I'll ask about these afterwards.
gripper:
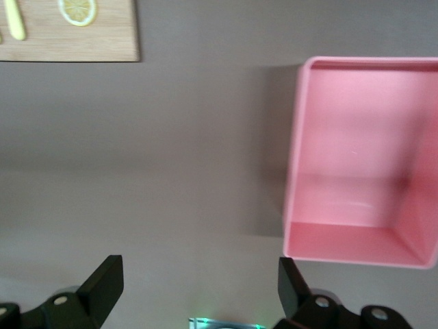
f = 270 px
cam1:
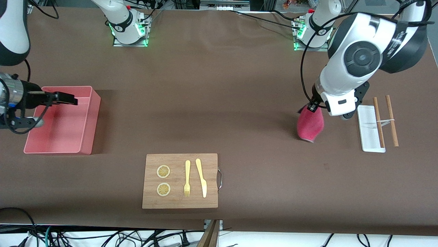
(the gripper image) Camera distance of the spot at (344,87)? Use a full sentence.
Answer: The depth of the spot at (344,87) is 17.1 inches.
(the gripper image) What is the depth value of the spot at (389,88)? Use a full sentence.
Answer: The camera is separated from the spot at (389,88) by 16.9 inches.
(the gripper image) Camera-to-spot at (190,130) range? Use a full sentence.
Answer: In camera coordinates, the spot at (190,130) has a depth of 19.2 inches.
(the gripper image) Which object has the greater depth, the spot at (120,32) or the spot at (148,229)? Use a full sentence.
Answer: When the spot at (120,32) and the spot at (148,229) are compared by camera distance, the farther is the spot at (148,229).
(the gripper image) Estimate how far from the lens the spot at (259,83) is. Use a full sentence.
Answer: The spot at (259,83) has a depth from the camera of 17.6 inches.
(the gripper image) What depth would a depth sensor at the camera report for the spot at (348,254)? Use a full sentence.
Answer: Measured from the camera, the spot at (348,254) is 17.7 inches away.
